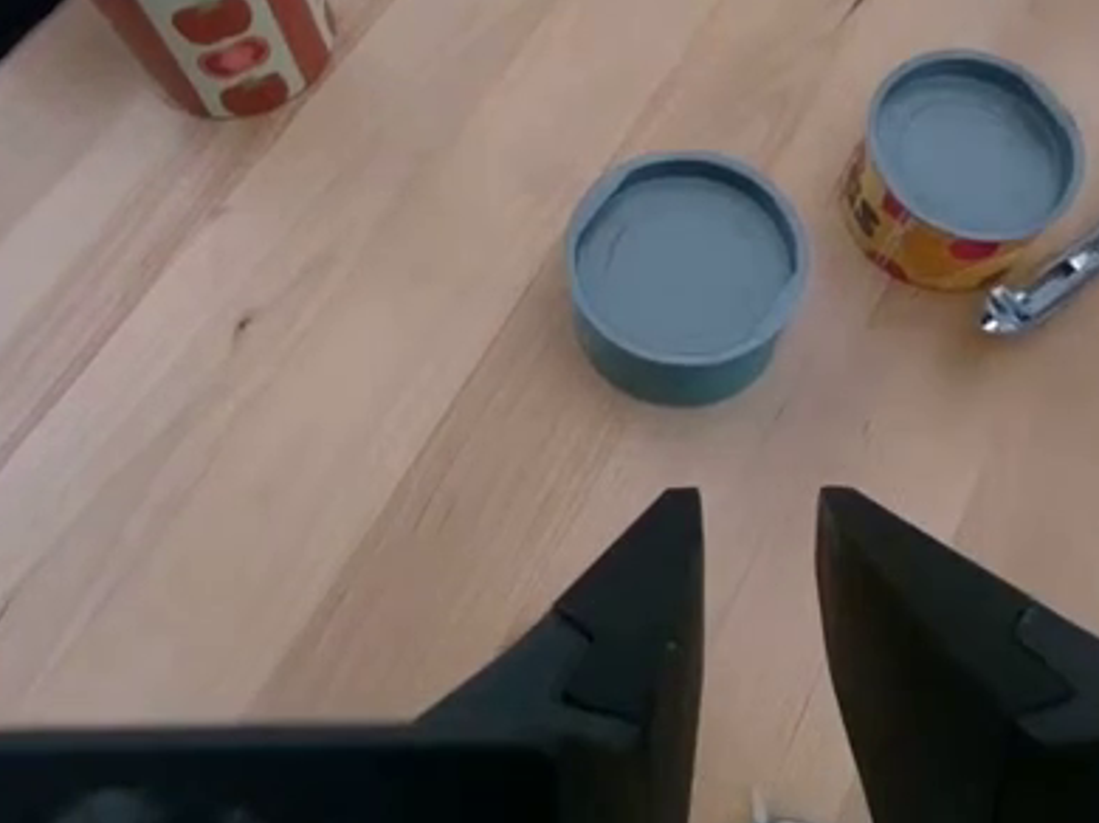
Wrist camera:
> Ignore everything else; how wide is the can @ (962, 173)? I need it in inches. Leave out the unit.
2.7
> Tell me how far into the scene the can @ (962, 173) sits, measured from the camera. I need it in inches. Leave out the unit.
10.3
